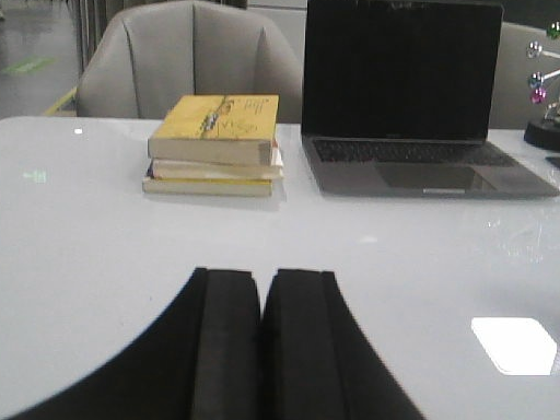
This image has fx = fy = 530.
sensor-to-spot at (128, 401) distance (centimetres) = 7.0
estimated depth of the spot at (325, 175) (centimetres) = 69.3
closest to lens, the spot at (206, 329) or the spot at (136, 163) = spot at (206, 329)
